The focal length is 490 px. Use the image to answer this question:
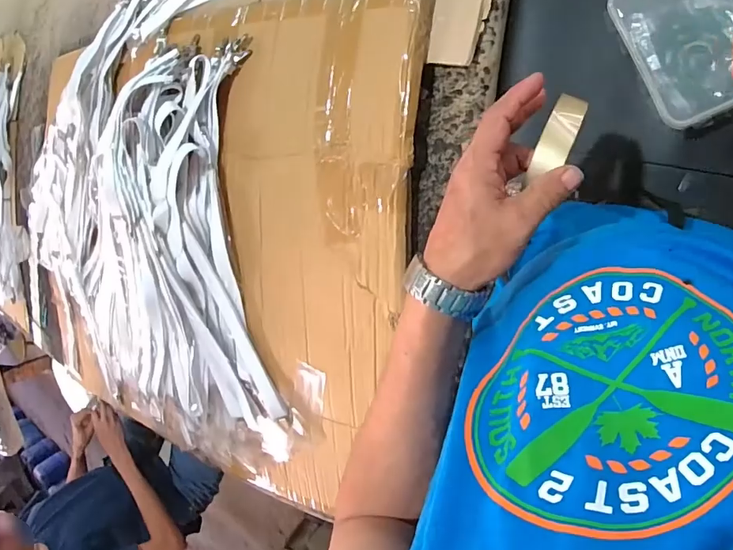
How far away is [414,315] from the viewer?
33.2cm

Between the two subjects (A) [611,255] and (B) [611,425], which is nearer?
(B) [611,425]

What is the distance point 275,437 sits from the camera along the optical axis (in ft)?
2.418

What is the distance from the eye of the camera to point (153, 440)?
1145 millimetres

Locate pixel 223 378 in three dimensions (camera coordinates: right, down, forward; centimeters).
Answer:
(-23.8, 16.3, 75.0)

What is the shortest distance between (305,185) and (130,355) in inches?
20.13

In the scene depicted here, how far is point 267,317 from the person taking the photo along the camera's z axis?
698mm

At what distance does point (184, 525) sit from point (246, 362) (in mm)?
701

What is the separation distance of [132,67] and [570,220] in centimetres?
75.3

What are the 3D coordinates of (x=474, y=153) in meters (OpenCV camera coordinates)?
(0.069, -0.080, 0.308)

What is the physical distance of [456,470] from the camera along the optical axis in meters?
0.246

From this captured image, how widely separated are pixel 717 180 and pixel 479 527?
46.8cm

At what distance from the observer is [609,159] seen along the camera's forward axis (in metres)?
0.472

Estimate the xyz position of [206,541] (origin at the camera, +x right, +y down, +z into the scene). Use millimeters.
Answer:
(-1043, 1490, 2404)

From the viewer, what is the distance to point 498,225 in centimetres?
30.5

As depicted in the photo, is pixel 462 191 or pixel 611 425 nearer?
pixel 611 425

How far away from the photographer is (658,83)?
1.293 ft

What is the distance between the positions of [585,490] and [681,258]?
0.191 metres

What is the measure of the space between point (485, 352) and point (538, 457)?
123 mm

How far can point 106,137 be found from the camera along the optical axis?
0.647 metres
